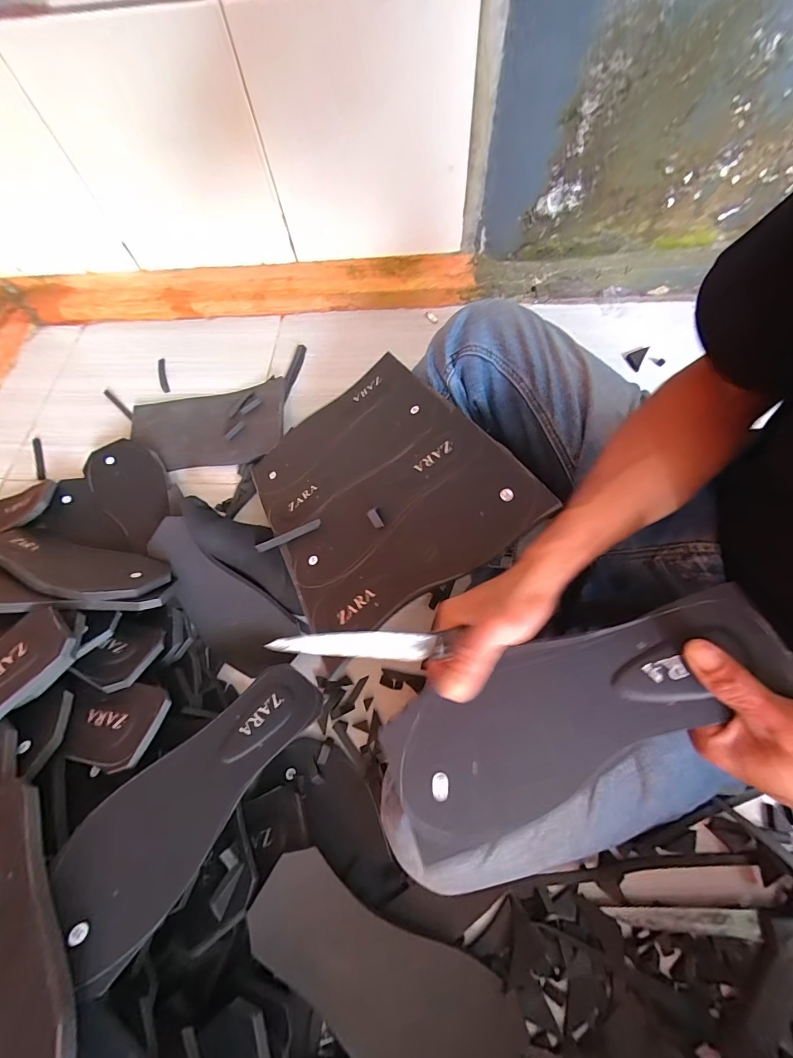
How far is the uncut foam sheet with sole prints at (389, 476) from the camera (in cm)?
45.3
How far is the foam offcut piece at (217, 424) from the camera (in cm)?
63.8
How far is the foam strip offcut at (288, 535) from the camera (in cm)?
46.7
